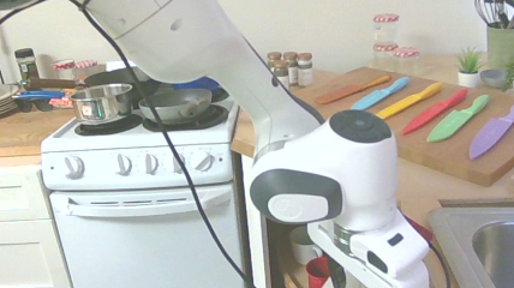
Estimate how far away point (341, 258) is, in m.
0.673
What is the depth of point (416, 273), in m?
0.568
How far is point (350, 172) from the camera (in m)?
0.526
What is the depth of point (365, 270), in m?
0.631
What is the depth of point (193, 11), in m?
0.439
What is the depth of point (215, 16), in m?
0.459
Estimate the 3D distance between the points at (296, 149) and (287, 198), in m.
0.057
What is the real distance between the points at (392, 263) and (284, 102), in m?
0.239
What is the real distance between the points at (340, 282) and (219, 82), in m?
0.373
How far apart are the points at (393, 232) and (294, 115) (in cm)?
19.1
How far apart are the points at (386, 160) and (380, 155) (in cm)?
1.1
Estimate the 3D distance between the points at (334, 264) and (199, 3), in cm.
45.8
